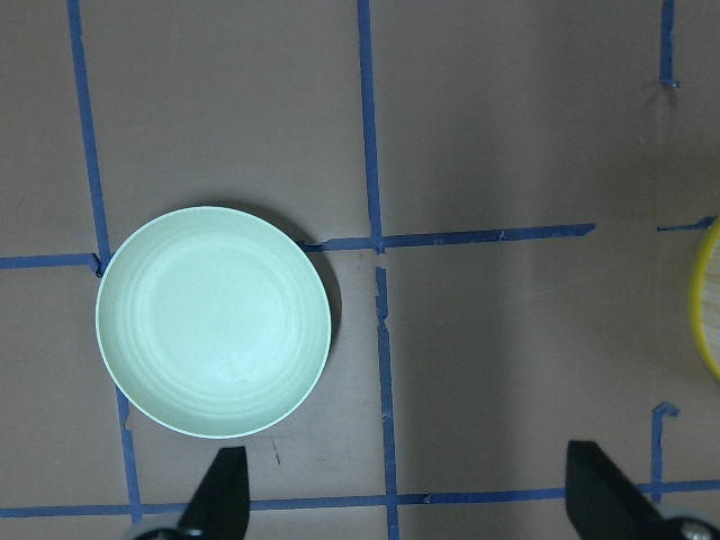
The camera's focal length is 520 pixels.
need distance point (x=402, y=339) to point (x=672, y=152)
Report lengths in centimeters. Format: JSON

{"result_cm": 27.6}

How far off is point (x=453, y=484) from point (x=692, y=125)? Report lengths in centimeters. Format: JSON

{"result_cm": 37.2}

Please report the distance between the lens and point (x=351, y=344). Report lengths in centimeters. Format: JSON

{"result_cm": 46.5}

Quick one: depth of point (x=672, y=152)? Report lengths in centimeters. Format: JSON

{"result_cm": 43.5}

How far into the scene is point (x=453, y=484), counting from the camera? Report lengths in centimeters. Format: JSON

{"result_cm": 47.9}

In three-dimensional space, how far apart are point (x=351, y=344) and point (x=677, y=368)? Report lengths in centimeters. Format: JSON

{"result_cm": 28.8}

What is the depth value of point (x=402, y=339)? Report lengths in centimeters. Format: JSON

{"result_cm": 46.3}

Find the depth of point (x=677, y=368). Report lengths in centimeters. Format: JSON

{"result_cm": 45.8}

